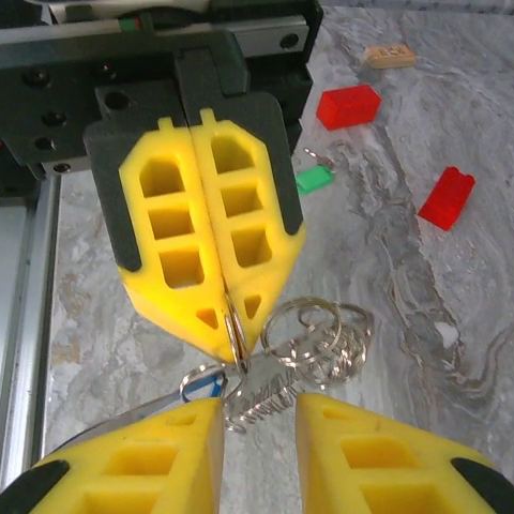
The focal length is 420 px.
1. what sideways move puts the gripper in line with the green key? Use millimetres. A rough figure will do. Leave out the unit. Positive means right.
55
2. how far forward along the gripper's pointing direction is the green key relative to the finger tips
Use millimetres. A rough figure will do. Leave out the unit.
321
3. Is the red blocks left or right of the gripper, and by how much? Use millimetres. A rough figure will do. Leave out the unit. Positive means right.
97
